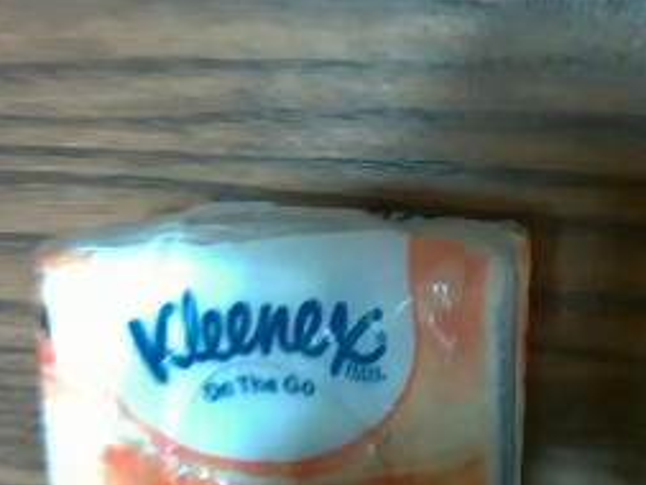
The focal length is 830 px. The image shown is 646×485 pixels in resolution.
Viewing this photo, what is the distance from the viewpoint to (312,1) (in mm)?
107

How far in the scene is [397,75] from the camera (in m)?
0.105

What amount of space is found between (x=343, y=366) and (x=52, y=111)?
2.27 inches

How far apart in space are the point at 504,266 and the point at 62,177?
6.4cm

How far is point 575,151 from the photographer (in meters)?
0.101

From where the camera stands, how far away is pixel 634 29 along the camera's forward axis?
97 millimetres

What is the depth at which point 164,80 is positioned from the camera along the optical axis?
4.48 inches

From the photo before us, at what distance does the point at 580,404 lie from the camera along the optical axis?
10.5 cm

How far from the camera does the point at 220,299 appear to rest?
89mm

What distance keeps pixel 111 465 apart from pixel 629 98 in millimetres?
74

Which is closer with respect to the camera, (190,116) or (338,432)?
(338,432)

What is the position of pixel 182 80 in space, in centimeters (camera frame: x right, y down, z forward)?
(-1.7, -2.1, 11.3)

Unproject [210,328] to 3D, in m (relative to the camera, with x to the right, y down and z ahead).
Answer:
(-0.011, 0.009, 0.090)

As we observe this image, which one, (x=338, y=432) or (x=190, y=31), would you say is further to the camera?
(x=190, y=31)

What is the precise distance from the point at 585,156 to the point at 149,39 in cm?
5.8

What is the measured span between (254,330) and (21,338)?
0.051 meters

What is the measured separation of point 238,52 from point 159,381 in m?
0.044

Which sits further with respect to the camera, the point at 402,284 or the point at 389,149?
the point at 389,149

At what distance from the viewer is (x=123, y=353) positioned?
0.094 metres

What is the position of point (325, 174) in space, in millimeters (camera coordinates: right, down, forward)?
(1, -9, 110)

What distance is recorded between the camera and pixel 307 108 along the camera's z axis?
4.29 inches
